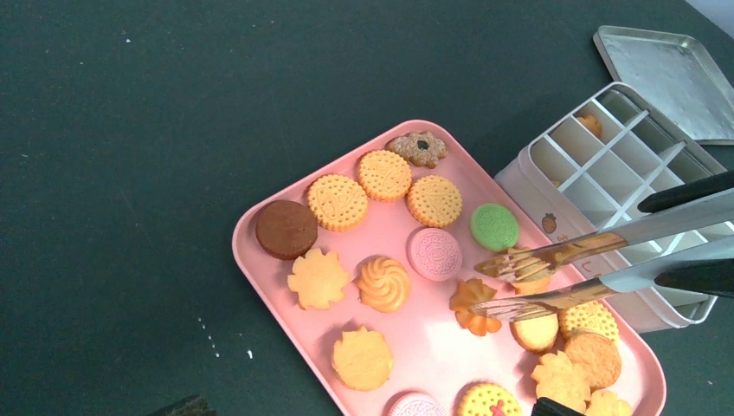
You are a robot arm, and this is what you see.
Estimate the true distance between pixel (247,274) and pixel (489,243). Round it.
~0.19 m
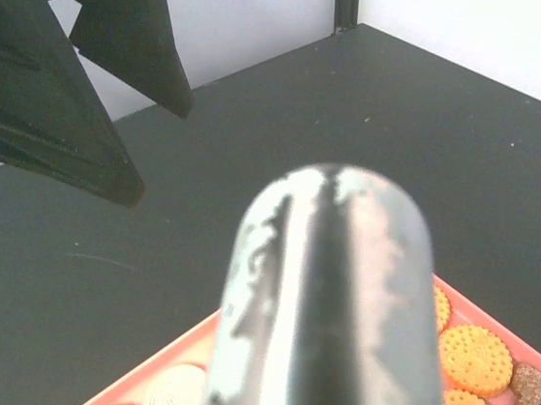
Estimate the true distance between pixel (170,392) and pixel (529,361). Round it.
~0.23 m
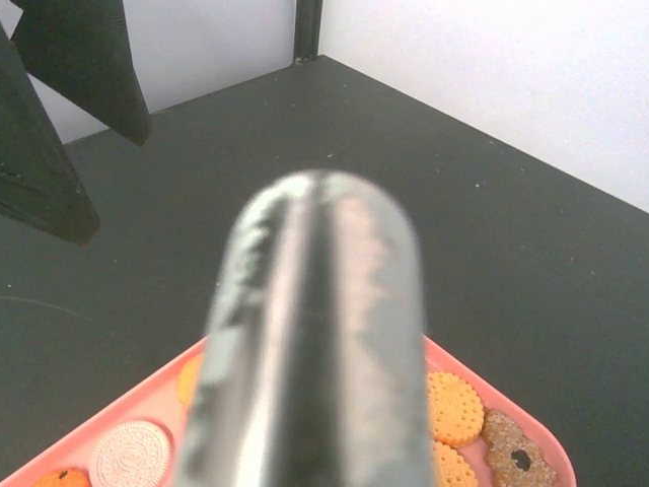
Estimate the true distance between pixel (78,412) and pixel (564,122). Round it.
~0.54 m
